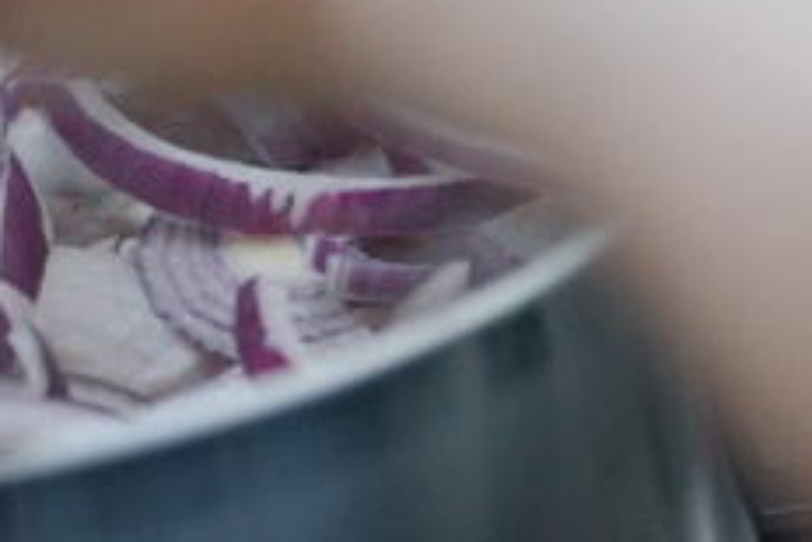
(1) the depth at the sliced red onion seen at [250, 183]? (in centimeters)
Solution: About 54.1 centimeters
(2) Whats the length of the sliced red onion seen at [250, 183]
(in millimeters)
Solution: About 62 millimeters
